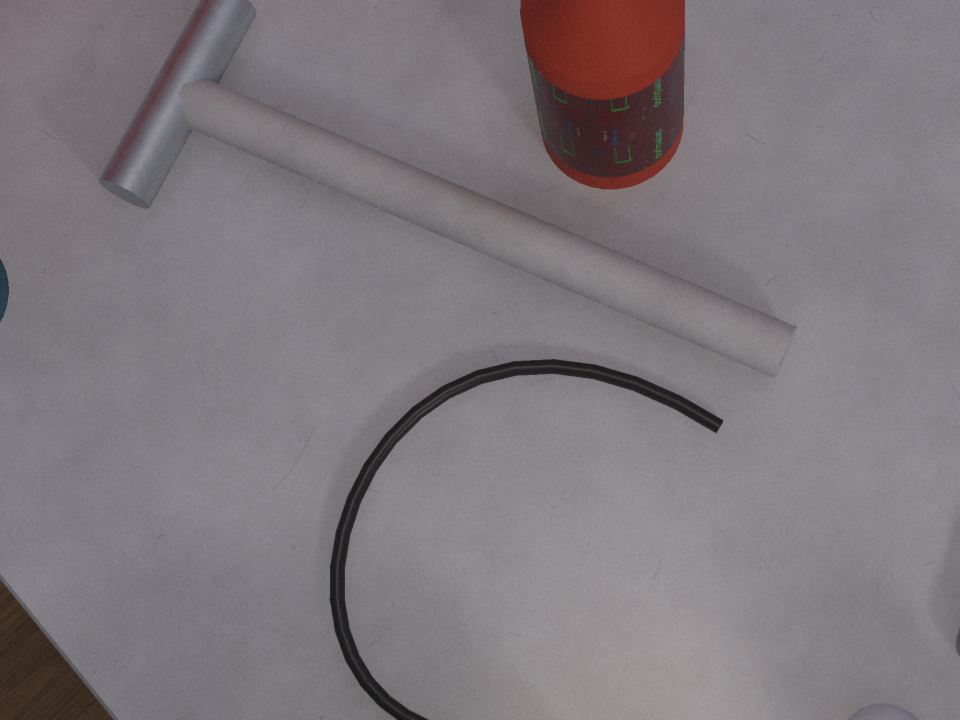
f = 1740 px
depth reading for the hammer seen at (410, 195) (mm) ... 793
distance from the spot at pixel (111, 555) to the spot at pixel (681, 98) (mm) ... 328
real distance the hammer seen at (410, 195) to the spot at pixel (348, 654) (mm) ... 208
estimated depth of the spot at pixel (362, 679) (mm) ... 753
the spot at pixel (681, 98) camera depth (mm) ... 768
real distance the spot at pixel (362, 679) to the spot at pixel (183, 67) (mm) ... 299
Distance (the spot at pixel (478, 88), the spot at pixel (657, 167)) (mm) ... 97
